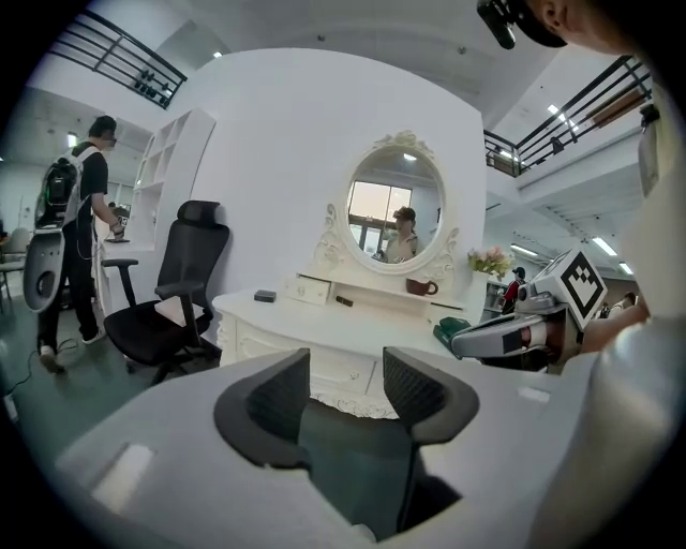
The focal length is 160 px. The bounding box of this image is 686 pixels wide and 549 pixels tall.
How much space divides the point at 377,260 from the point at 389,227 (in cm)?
17.0

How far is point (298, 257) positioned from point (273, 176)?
19.98 inches

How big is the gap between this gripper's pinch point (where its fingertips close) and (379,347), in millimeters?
299

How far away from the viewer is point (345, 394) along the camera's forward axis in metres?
0.38

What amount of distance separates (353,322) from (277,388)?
437 millimetres

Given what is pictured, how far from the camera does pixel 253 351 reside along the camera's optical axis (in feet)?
1.26

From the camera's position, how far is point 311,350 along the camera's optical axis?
363mm

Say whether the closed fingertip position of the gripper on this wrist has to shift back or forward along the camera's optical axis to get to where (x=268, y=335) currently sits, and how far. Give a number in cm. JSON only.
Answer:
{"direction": "forward", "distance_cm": 25.5}

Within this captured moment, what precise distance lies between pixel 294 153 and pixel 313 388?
1081mm

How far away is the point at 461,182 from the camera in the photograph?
638 millimetres

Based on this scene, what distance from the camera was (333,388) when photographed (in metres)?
0.38

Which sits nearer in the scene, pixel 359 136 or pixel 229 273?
pixel 359 136

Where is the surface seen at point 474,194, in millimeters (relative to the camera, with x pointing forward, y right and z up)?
(638, 644, 389)

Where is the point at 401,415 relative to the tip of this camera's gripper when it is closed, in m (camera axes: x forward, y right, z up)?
(-0.043, 0.022, -0.023)

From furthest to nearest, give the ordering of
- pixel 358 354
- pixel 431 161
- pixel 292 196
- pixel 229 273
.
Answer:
pixel 229 273 → pixel 292 196 → pixel 431 161 → pixel 358 354

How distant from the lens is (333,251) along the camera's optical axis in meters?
0.73

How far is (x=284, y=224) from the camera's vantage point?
81.8 cm

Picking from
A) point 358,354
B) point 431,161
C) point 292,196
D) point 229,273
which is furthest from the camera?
point 229,273

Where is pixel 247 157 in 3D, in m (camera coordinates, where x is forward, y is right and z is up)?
(0.835, -0.645, 0.758)

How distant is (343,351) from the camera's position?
35.3cm

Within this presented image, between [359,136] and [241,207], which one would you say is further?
[241,207]

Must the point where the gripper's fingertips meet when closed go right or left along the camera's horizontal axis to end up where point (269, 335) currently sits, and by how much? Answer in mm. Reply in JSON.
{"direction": "left", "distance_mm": 195}

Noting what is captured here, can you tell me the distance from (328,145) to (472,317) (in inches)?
42.80

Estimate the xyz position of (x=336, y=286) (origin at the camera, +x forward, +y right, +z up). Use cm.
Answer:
(67.4, -3.9, -6.1)

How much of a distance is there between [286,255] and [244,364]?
32.10 inches

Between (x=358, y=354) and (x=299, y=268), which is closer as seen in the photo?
(x=358, y=354)

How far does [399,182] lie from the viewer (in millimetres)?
711
